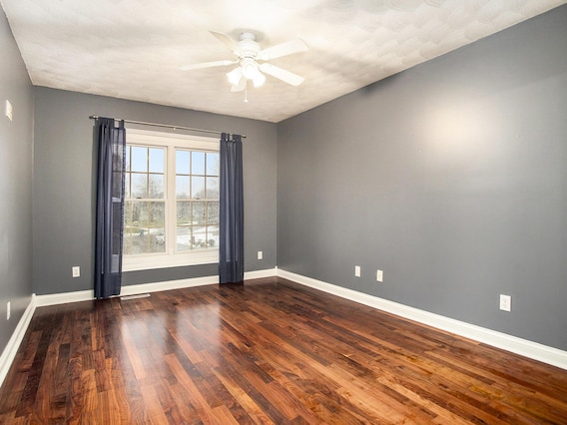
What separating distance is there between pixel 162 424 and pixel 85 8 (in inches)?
111

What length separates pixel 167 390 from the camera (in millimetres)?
2107

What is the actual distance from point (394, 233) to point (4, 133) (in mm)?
3667

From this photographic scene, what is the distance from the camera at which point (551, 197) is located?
2.56m

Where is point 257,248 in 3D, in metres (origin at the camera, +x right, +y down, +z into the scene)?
(-0.44, 0.60, 5.48)

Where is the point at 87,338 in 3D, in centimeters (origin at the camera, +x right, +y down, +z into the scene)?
(-176, 113, 291)

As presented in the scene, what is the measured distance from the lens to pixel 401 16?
2548 millimetres

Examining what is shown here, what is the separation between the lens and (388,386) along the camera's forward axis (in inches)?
86.6

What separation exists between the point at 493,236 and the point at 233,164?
3.53 meters

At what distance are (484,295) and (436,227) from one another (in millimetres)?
725

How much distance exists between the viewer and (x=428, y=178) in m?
3.38

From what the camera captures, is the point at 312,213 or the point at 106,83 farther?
the point at 312,213

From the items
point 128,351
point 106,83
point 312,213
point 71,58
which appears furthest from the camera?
point 312,213

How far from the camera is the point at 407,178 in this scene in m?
3.59

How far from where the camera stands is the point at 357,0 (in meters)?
2.34

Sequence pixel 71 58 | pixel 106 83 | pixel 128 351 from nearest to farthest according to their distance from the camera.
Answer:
pixel 128 351
pixel 71 58
pixel 106 83

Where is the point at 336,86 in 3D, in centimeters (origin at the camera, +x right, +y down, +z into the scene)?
(64, -152, 402)

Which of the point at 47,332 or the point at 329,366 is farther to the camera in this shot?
the point at 47,332

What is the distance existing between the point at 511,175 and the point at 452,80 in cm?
105

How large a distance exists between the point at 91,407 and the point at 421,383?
2.08 metres

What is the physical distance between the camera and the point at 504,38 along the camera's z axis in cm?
280

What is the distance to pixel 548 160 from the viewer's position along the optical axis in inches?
102

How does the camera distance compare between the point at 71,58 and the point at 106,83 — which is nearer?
the point at 71,58
